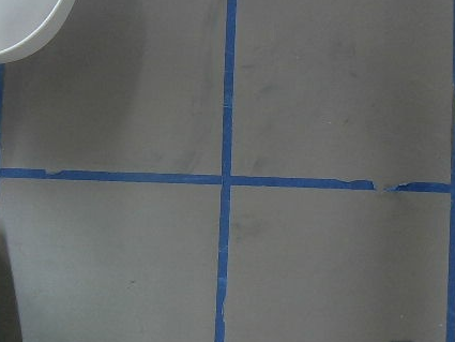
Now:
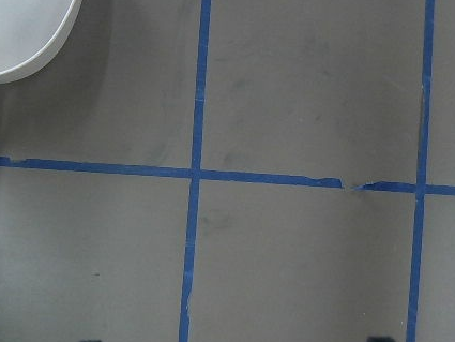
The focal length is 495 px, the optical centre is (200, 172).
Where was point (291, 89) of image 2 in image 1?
[319, 92]
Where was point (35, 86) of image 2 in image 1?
[68, 99]
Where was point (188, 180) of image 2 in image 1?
[220, 186]
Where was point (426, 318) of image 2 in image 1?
out of view
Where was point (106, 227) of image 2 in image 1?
[140, 235]
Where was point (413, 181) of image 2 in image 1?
[448, 181]
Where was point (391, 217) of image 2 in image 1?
[426, 217]
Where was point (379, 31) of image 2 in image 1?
[407, 31]
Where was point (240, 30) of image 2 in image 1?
[266, 36]
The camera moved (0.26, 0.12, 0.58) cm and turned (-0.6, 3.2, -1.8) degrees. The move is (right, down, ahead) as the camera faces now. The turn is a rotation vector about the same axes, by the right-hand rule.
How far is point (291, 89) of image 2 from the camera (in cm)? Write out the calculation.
In image 1: (319, 92)
Lens distortion: small
With the camera's turn undone = (319, 92) rotated by (0.6, -3.2, 1.8) degrees = (293, 91)
Disparity in x = 293 - 291 = 2 px, too small to triangulate
Depth by eye ≈ 51.2 cm
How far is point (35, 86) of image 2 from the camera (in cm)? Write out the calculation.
In image 1: (68, 99)
Lens distortion: small
With the camera's turn undone = (68, 99) rotated by (0.6, -3.2, 1.8) degrees = (40, 88)
Disparity in x = 40 - 35 = 5 px, too small to triangulate
Depth by eye ≈ 50.3 cm
